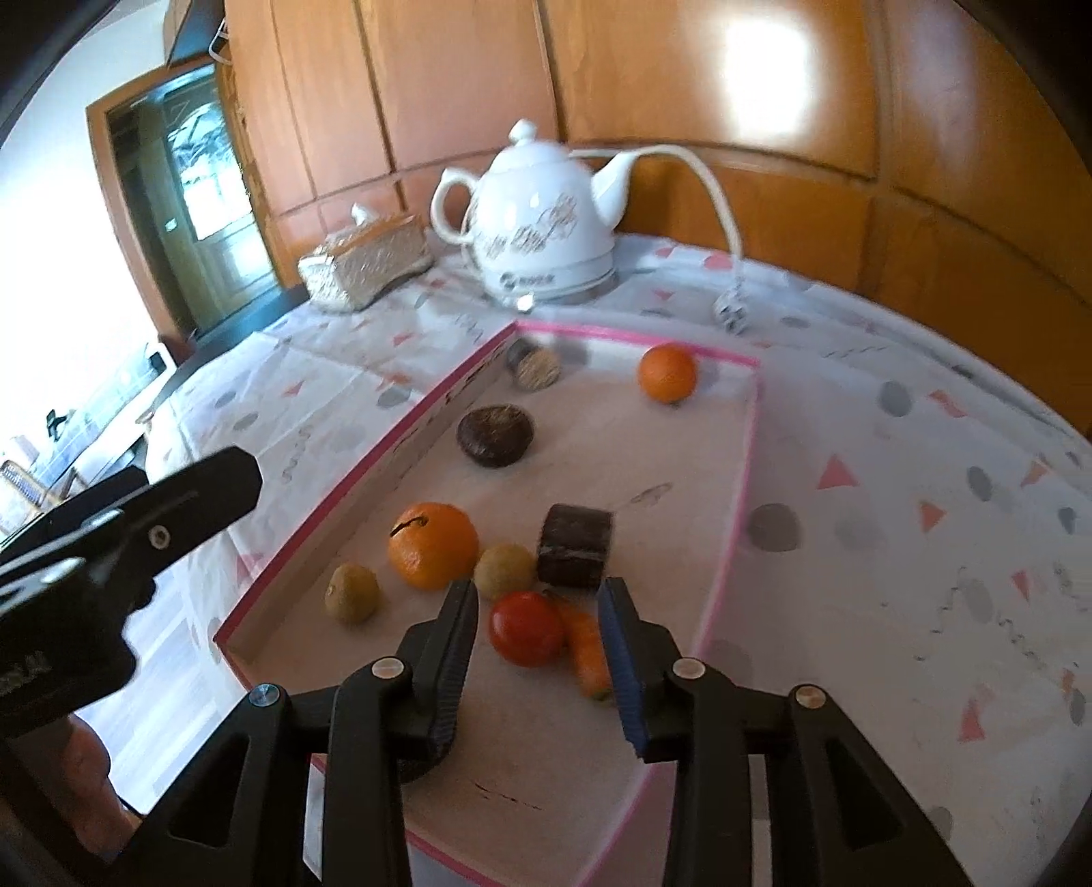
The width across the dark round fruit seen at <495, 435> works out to 44mm.
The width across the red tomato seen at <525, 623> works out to 27mm.
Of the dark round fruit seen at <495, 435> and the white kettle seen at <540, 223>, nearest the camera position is the dark round fruit.
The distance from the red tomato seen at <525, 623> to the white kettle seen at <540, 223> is 346mm.
